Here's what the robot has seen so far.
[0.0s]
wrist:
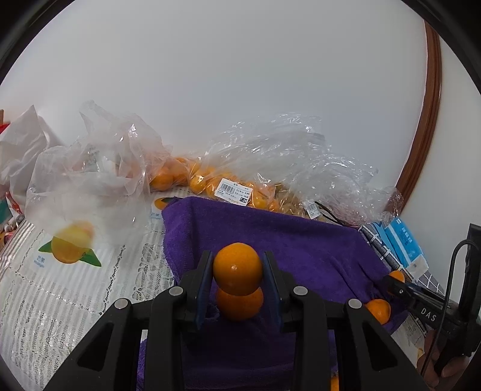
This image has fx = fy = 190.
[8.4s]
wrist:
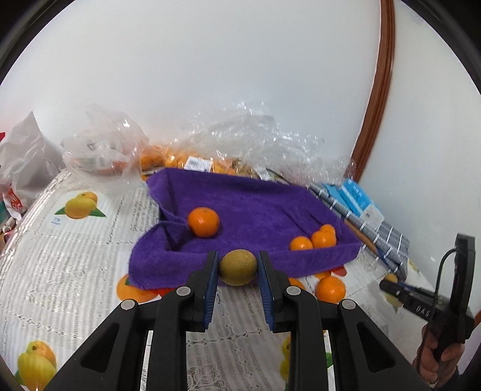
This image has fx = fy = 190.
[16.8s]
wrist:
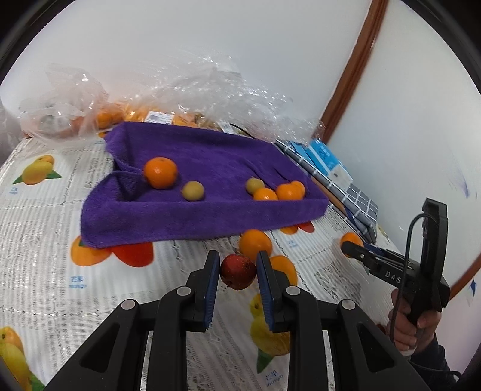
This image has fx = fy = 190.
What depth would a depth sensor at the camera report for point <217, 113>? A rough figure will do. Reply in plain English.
41cm.
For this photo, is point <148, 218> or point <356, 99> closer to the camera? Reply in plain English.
Should be point <148, 218>.
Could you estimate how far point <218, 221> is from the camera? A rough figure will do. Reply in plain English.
Roughly 18cm from the viewpoint.
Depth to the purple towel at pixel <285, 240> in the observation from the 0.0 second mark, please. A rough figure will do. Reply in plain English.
That's 27cm.
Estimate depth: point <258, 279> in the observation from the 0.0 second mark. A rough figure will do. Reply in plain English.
The camera is 10cm from point <258, 279> in the observation from the 0.0 second mark.
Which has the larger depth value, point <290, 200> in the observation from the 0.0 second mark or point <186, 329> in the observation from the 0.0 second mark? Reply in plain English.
Point <290, 200> in the observation from the 0.0 second mark sits farther back.
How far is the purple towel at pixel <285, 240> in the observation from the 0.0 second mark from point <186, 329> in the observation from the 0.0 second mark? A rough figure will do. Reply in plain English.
It comes to 23cm.
